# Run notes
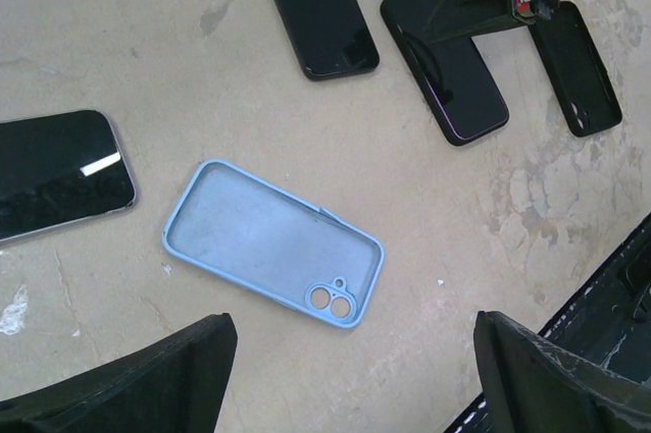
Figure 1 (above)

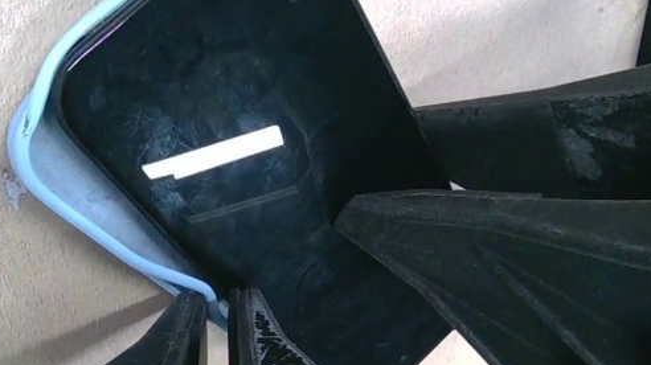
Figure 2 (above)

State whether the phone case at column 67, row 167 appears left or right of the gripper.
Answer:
That's left.
